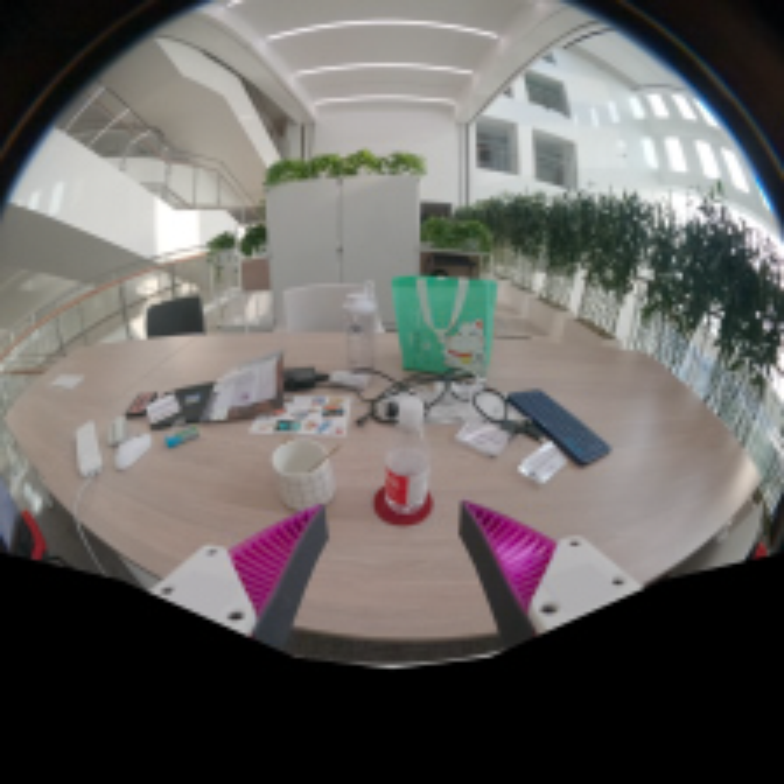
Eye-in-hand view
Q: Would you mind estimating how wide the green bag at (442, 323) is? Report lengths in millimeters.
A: The span of the green bag at (442, 323) from edge to edge is 240 millimeters.
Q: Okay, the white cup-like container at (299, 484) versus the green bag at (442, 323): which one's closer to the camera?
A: Checking the white cup-like container at (299, 484) against the green bag at (442, 323), the one with less depth is the white cup-like container.
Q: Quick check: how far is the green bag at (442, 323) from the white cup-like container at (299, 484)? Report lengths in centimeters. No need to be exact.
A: A straight line from the green bag at (442, 323) to the white cup-like container at (299, 484) would be 52 centimeters long.
